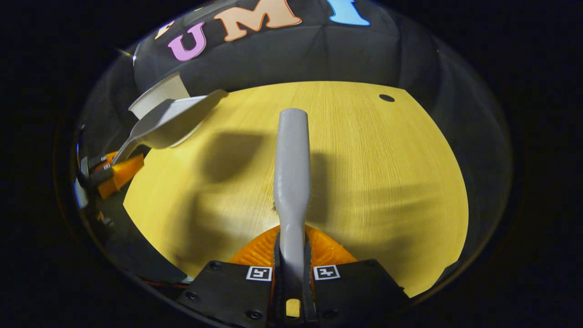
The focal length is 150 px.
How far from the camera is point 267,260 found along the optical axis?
0.086 metres

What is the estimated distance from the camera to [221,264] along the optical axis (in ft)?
0.224

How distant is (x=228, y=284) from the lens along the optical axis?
0.052 m

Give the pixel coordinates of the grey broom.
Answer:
(291,164)

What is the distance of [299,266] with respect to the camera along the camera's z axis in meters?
0.089

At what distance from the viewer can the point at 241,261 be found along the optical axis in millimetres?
82

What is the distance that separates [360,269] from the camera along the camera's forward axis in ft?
0.203

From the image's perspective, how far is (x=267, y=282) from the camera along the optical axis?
0.058m

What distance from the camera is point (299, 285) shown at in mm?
82
